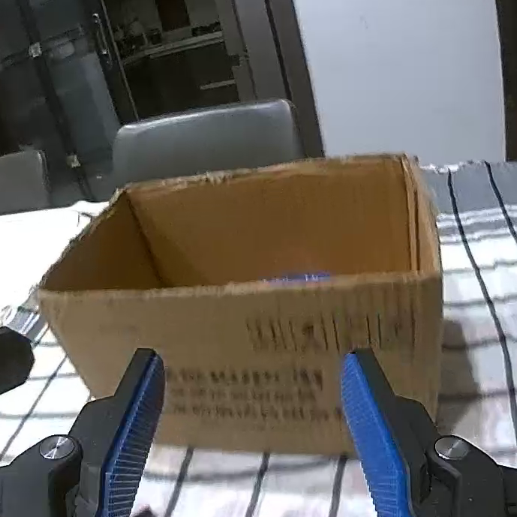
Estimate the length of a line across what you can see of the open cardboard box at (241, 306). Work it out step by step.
Actual size ≈ 20.4 cm
Edge pixels: (231, 171), (252, 452)
Size in the image = √((252 - 231)² + (452 - 171)²) = 282 px
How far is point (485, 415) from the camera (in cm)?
27.6
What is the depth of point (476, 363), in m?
0.32
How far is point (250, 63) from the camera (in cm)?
158.3
